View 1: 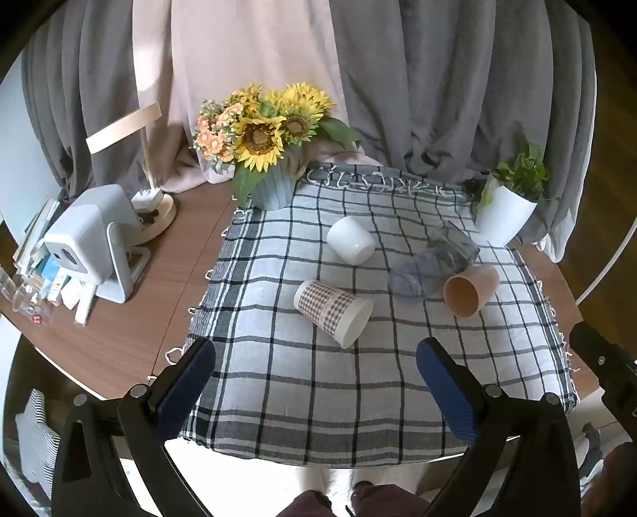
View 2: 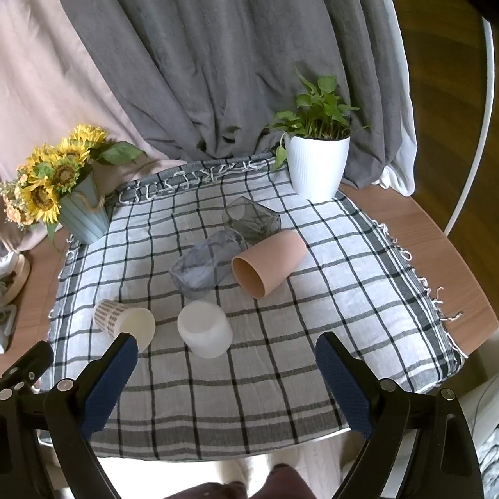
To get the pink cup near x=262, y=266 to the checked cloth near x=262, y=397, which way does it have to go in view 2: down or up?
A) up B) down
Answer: B
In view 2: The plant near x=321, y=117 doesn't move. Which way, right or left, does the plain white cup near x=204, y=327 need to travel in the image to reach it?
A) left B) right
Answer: B
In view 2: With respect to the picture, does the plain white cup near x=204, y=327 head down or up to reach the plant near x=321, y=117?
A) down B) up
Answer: B
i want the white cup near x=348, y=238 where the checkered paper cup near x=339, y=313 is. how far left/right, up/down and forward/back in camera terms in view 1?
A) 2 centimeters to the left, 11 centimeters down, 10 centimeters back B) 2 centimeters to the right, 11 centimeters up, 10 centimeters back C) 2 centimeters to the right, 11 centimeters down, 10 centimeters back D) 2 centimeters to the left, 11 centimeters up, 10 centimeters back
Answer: A
